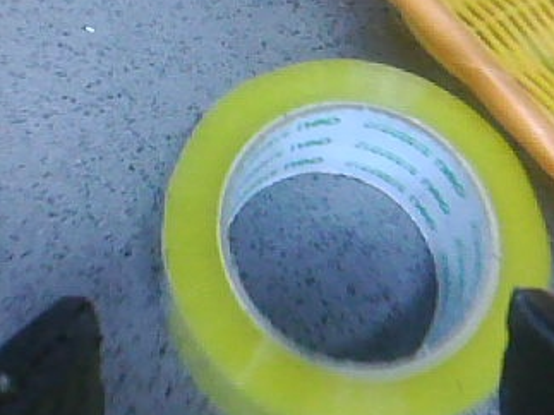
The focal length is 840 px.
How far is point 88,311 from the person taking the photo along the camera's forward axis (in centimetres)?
11.3

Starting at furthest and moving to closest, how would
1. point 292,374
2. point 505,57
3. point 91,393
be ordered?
point 505,57, point 292,374, point 91,393

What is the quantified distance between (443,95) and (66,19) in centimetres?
13.5

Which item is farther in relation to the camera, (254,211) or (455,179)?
(254,211)

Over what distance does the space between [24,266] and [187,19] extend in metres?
0.105

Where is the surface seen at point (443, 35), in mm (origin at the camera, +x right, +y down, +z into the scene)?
(51, -53, 257)

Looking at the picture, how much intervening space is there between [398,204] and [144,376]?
4.04 inches

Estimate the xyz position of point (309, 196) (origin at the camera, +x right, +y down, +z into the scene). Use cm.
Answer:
(1.1, -0.4, 28.9)

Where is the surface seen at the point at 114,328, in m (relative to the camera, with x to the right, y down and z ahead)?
(-0.050, 0.037, 0.263)

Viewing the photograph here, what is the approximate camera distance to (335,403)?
218mm

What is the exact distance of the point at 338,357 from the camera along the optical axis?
0.271 metres

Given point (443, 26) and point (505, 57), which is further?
point (505, 57)

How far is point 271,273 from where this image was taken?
0.911ft

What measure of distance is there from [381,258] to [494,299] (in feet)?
0.182

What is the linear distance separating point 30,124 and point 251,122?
82 millimetres

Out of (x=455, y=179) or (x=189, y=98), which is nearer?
(x=455, y=179)

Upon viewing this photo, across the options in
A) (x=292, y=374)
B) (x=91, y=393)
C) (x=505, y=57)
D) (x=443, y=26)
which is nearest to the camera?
(x=91, y=393)

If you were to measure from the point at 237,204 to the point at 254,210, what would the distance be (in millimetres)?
13

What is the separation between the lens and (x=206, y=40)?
0.996ft

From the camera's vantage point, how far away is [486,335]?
0.757 feet

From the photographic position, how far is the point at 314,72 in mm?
258

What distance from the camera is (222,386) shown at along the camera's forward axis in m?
0.231

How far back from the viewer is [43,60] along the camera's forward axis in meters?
0.291
